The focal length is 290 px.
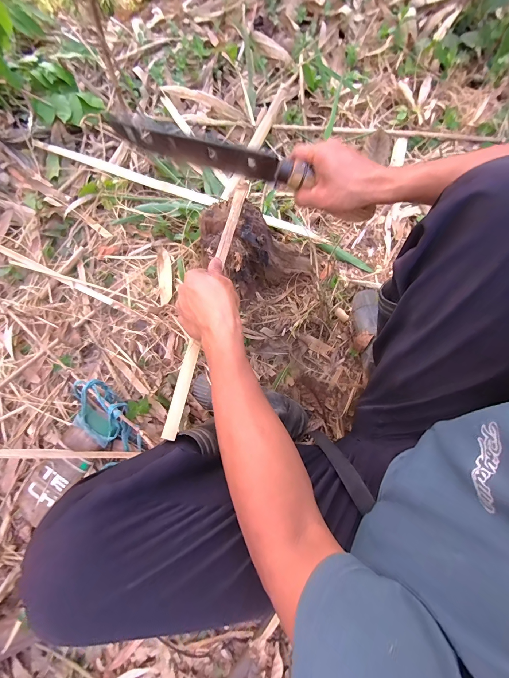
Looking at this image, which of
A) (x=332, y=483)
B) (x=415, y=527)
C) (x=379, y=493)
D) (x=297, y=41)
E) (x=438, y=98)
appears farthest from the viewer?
(x=297, y=41)

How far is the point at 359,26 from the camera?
941 millimetres

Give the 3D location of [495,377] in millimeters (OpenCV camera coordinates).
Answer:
(254, 40, 306)

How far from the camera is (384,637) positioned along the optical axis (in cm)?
16.8

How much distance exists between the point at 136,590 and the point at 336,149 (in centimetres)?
50.9

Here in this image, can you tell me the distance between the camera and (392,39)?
0.861m

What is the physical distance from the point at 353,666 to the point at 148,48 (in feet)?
4.485

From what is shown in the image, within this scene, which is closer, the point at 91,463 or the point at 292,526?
the point at 292,526

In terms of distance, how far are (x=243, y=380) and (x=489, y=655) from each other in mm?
236

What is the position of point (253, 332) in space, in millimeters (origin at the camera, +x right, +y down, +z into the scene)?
(-1, -15, 638)

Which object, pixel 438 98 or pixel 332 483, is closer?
pixel 332 483

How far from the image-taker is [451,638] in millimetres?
152

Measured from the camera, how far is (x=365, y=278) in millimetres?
728

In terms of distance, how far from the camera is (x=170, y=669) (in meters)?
0.538

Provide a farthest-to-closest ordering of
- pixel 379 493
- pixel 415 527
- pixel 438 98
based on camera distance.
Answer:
pixel 438 98 → pixel 379 493 → pixel 415 527

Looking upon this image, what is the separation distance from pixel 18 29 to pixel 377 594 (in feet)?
5.434

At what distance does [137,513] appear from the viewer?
0.268m

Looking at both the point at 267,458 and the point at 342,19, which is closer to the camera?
the point at 267,458

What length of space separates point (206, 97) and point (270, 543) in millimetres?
1020

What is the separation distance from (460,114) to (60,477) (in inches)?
51.99

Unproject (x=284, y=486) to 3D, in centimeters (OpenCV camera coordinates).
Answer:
(2.7, 13.2, 25.9)

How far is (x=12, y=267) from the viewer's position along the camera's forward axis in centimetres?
74.6

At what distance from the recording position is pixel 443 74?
33.48 inches
